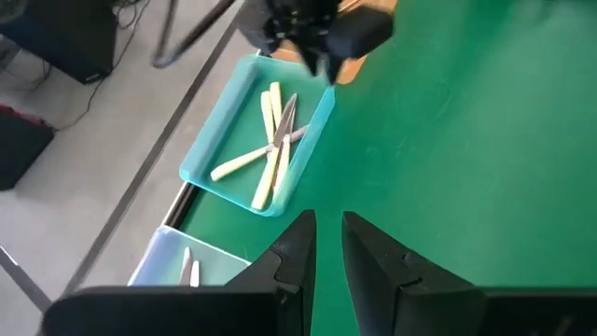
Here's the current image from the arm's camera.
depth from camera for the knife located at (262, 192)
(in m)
Its depth is about 0.496m.
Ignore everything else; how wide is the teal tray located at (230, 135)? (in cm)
Close to 19.2cm.
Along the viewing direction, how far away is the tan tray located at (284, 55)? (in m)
Around 0.532m.
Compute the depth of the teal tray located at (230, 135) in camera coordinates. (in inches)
Estimated at 22.5in.
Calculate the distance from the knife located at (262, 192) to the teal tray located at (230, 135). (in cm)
Around 14.4cm.
